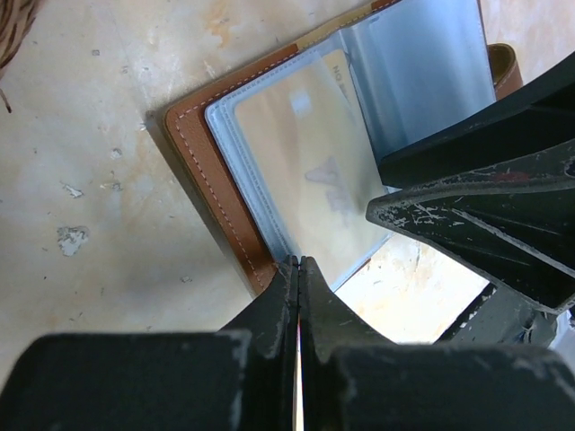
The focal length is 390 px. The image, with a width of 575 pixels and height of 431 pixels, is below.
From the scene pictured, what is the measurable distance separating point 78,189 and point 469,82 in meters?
0.170

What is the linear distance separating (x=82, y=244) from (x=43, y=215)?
0.013m

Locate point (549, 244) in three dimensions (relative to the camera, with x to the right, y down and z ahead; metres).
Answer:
(0.090, 0.010, 0.129)

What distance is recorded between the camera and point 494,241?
144 mm

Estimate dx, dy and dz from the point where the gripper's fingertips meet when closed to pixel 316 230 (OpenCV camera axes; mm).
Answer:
(7, -13, 8)

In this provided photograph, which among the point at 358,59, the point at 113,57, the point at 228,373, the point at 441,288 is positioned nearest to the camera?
the point at 228,373

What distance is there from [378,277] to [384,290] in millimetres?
10

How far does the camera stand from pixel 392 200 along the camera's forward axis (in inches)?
5.85

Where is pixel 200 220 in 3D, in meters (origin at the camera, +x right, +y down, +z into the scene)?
(-0.031, 0.002, 0.139)

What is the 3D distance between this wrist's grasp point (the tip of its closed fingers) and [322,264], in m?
0.017

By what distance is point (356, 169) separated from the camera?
164 millimetres

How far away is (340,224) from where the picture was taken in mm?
164

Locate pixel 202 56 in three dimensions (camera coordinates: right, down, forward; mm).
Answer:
(-28, -53, 129)

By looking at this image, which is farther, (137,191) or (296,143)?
(296,143)

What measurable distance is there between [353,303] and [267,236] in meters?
0.071

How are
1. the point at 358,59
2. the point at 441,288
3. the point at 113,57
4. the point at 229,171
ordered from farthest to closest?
the point at 441,288, the point at 358,59, the point at 229,171, the point at 113,57

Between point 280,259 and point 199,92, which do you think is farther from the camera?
point 280,259

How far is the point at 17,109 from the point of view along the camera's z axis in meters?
0.104

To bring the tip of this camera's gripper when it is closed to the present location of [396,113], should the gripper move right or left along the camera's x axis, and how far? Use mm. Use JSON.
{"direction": "right", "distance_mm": 44}

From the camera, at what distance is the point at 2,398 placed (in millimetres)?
31

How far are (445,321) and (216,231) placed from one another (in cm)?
17.5

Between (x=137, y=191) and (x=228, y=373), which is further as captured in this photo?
(x=137, y=191)

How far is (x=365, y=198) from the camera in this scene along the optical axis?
6.72 inches

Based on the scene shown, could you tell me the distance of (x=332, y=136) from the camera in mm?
154

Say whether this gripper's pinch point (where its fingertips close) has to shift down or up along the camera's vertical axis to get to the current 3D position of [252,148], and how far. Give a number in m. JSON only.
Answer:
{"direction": "up", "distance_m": 0.043}

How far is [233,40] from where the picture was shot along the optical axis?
0.439 feet

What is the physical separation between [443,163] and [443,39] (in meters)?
0.059
